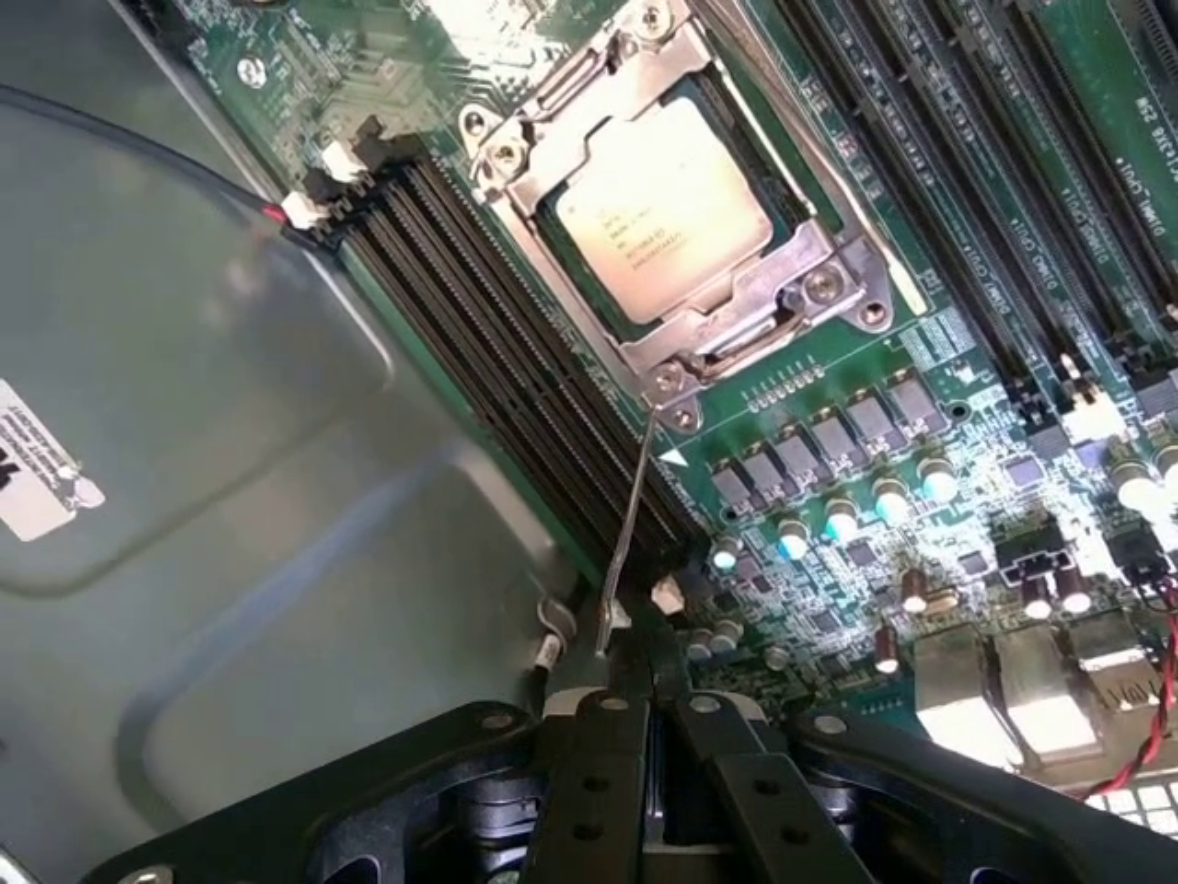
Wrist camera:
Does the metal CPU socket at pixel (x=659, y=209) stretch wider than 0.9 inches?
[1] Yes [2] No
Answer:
[1]
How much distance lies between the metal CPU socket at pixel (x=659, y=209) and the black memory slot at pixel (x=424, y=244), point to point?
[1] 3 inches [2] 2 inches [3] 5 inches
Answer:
[1]
